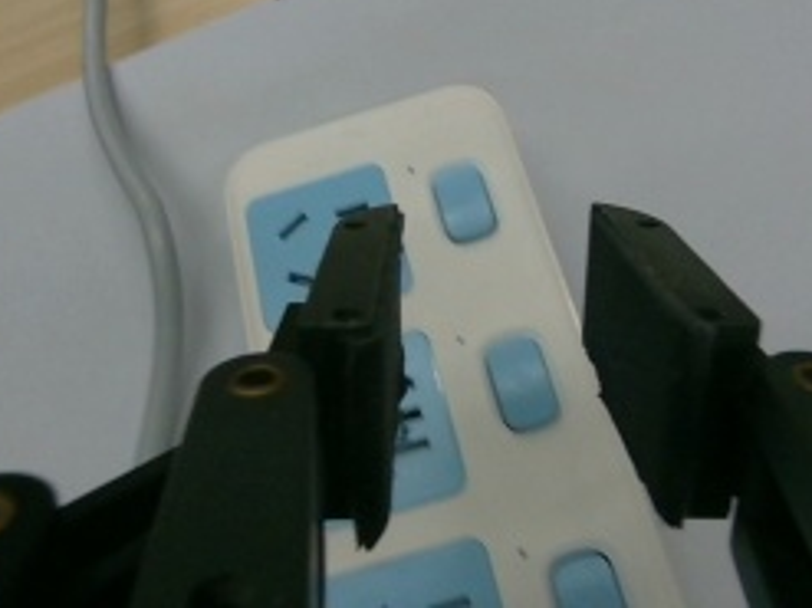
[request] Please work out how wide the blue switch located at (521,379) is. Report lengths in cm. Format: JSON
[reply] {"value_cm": 1.1}
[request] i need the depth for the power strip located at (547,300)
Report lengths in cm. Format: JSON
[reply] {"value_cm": 15.2}
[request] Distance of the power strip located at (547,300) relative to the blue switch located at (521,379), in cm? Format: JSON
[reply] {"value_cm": 1.8}
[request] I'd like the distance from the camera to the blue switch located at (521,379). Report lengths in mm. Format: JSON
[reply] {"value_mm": 144}
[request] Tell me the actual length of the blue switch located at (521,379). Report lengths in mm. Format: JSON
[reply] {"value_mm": 19}
